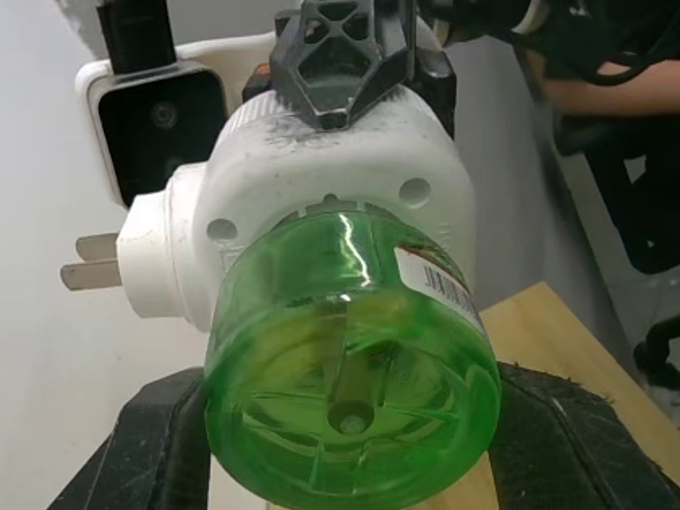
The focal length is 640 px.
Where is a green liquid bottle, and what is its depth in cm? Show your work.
Location: (353, 379)
Endpoints: (206, 363), (496, 363)
Size in pixels = 496 - 206 = 290 px
Actual size ≈ 3.8 cm
Depth = focal length * actual size / size in pixels = 640 * 3.8 / 290 = 8.4 cm
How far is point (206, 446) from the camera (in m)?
0.09
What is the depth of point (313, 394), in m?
0.09
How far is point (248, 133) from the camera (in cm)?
11.3
